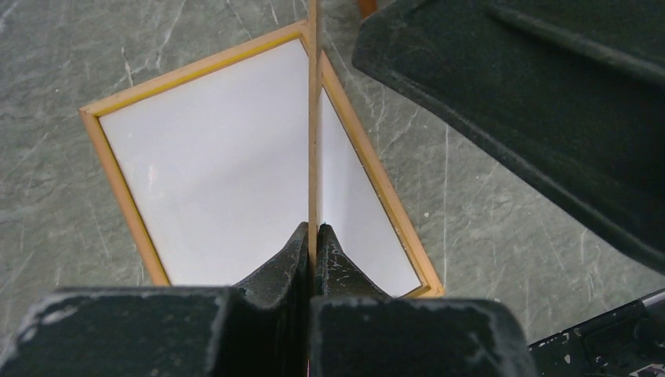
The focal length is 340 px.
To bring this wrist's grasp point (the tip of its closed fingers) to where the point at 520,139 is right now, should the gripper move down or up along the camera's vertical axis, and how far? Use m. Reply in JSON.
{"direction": "up", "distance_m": 0.028}

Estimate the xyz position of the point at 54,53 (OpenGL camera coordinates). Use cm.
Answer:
(-38.5, 19.0, -46.5)

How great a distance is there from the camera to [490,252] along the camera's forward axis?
1.614ft

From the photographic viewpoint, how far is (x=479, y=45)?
71 millimetres

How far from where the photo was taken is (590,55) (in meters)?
0.059

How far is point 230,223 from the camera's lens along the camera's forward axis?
460 millimetres

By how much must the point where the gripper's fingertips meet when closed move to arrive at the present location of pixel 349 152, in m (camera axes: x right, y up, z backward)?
(0.032, 0.072, -0.339)

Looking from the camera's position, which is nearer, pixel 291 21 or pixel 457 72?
pixel 457 72

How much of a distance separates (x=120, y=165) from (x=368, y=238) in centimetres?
35.2

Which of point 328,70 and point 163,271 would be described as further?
point 328,70

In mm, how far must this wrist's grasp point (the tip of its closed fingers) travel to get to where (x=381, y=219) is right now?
342

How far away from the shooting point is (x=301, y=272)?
0.300ft

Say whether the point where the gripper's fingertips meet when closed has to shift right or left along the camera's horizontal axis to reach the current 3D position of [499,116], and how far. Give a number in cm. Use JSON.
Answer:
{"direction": "right", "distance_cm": 4.2}

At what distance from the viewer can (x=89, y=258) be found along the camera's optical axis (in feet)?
1.433

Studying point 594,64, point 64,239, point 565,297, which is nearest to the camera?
point 594,64

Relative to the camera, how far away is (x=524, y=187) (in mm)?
510

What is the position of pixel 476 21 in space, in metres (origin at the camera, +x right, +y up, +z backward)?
(0.030, 0.035, -0.070)

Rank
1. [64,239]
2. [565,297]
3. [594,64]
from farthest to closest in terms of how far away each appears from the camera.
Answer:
[565,297]
[64,239]
[594,64]

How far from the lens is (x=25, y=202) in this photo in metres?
0.438

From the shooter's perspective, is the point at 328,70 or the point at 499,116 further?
the point at 328,70

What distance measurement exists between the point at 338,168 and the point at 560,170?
0.422 meters

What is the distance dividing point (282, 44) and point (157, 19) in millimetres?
184

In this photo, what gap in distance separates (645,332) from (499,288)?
0.212 metres

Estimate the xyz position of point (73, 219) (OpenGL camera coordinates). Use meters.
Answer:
(-0.340, -0.038, -0.441)

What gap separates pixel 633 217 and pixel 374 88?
1.558ft

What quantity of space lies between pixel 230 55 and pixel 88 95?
20.2cm

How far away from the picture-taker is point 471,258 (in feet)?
1.601
